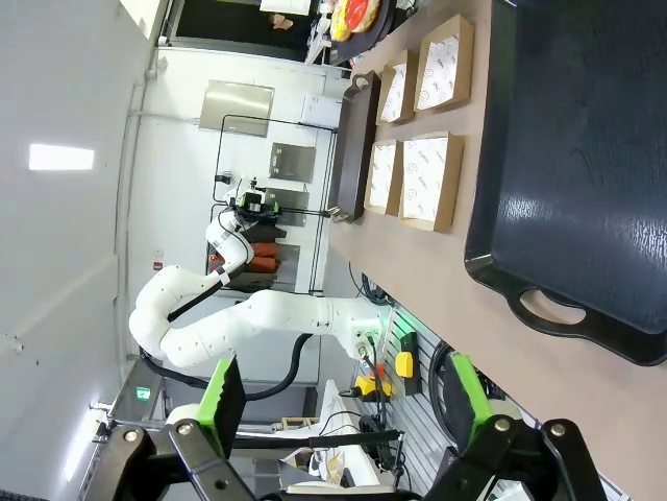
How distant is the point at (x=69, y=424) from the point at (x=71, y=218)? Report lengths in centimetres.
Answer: Roughly 170.0 cm.
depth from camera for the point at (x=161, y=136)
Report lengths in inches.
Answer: Roughly 154.0 in.
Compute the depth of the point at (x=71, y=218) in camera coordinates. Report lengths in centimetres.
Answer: Roughly 249.1 cm.
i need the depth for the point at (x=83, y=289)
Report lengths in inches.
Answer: Roughly 112.1 in.
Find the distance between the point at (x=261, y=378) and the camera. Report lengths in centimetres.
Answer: Roughly 466.4 cm.
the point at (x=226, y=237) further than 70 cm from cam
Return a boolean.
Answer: True
